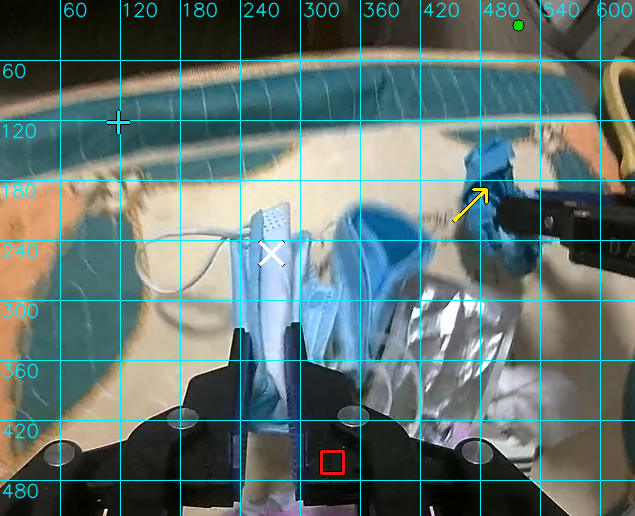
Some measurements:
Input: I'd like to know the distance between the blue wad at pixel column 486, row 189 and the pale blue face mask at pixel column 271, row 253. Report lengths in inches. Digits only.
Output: 5.2
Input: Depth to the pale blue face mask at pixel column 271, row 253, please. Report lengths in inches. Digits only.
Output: 5.6
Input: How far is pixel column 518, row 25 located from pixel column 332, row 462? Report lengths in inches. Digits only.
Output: 39.6
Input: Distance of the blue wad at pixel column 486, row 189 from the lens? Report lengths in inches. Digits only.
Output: 8.1
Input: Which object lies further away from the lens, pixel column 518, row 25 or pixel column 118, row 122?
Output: pixel column 518, row 25
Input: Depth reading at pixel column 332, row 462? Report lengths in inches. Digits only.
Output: 2.8
